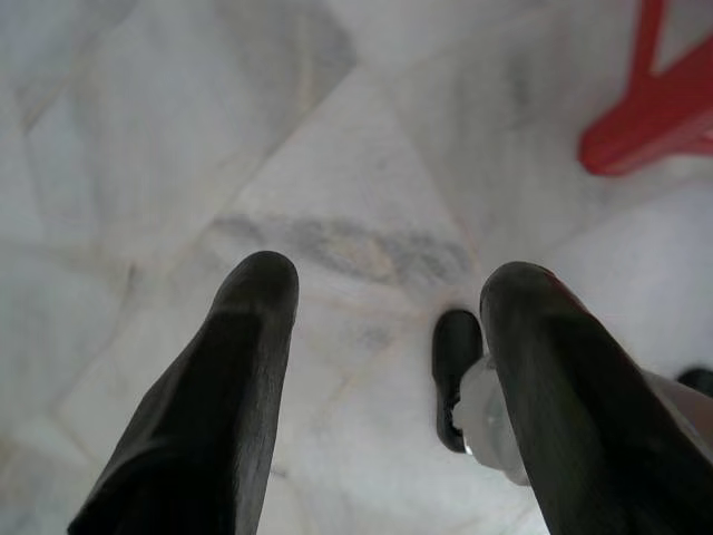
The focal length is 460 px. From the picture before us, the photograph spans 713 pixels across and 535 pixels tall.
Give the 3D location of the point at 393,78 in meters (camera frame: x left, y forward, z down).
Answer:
(-0.054, 0.663, -0.280)

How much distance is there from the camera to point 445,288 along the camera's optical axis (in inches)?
25.94

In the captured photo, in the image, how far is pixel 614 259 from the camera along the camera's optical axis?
630 millimetres

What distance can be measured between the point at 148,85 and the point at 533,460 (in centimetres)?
86.4

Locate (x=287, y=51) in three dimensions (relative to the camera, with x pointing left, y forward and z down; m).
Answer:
(0.105, 0.685, -0.331)

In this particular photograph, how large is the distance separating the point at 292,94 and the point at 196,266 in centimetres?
30.6

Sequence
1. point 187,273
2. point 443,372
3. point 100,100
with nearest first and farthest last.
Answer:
1. point 443,372
2. point 187,273
3. point 100,100

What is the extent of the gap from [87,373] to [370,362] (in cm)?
48.6

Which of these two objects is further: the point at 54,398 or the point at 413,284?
the point at 54,398

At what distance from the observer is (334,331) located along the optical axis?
26.82 inches

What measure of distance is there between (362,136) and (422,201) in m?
0.131

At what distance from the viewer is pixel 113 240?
29.33 inches

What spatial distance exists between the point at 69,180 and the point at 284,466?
1.984 ft

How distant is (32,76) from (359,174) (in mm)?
656

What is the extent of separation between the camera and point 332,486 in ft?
2.256

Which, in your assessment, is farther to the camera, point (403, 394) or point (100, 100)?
point (100, 100)

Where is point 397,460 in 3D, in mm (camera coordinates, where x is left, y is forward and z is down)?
(-60, 673, 285)

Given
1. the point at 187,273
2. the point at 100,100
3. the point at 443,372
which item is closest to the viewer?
the point at 443,372

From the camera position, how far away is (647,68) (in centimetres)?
50.1

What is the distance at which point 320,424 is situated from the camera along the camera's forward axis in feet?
2.254

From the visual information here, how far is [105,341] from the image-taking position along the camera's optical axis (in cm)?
75.3

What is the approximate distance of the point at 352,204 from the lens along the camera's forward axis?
67.4 cm
